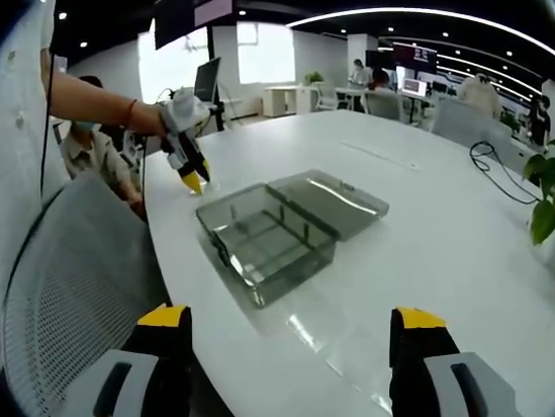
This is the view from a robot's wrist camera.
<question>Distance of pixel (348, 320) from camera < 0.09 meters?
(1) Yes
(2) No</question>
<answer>(2) No</answer>
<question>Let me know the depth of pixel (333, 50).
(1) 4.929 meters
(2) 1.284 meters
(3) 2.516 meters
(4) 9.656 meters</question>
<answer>(1) 4.929 meters</answer>
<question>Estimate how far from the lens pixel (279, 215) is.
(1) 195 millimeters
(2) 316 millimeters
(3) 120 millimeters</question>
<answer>(2) 316 millimeters</answer>
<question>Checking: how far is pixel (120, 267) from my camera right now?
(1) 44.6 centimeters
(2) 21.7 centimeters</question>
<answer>(2) 21.7 centimeters</answer>
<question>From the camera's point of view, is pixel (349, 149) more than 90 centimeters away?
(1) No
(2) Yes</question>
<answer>(1) No</answer>
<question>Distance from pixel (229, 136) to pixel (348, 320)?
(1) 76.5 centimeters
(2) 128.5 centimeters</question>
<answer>(1) 76.5 centimeters</answer>
